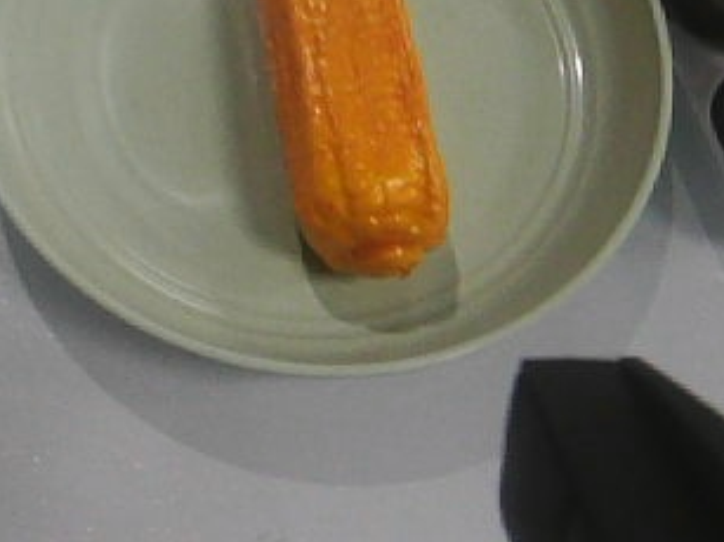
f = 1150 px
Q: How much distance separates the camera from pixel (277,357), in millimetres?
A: About 285 millimetres.
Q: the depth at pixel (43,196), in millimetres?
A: About 297 millimetres.
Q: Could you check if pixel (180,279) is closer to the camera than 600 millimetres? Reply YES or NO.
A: YES.
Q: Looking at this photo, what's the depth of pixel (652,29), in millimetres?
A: About 335 millimetres.
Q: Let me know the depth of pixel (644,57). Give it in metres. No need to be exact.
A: About 0.34 metres.
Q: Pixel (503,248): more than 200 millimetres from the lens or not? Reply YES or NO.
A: YES.
